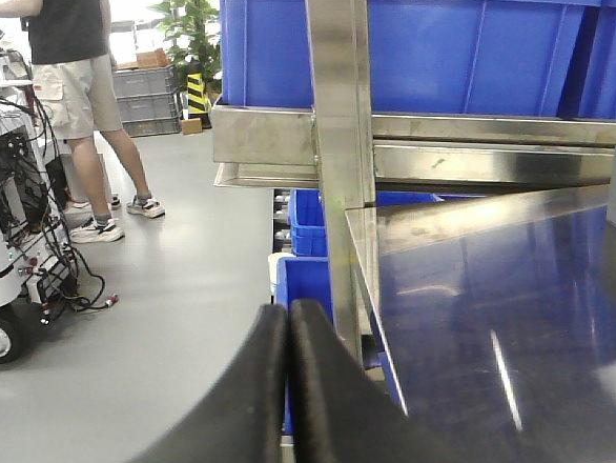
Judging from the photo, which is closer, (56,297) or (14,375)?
(14,375)

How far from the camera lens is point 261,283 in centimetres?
199.7

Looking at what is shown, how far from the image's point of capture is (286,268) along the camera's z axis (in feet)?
3.606

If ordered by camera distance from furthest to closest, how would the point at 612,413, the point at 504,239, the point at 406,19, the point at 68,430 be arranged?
the point at 68,430, the point at 406,19, the point at 504,239, the point at 612,413

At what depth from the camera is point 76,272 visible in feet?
6.501

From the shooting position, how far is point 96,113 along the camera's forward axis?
7.668 ft

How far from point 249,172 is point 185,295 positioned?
54.31 inches

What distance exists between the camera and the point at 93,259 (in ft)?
7.456

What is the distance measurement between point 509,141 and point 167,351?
4.337 ft

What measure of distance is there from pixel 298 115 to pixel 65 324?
154.6 centimetres

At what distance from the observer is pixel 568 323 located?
0.398 meters

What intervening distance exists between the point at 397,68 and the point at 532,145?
7.53 inches

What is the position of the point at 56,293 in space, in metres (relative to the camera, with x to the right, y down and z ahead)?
(-0.885, 0.216, 1.818)

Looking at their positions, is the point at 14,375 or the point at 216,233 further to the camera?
the point at 216,233

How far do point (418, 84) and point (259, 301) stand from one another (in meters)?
1.332

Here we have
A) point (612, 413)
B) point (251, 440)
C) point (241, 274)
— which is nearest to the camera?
point (251, 440)

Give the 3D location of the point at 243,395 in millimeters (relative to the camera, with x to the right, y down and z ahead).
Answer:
(-10, 25, 80)

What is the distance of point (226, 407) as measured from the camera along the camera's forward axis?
0.077m

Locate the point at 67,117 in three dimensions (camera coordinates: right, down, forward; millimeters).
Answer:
(-1033, -490, 2193)

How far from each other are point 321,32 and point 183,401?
118.7 centimetres

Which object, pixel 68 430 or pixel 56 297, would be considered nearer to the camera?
pixel 68 430

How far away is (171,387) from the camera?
1516 millimetres

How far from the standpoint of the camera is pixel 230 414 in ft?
0.246
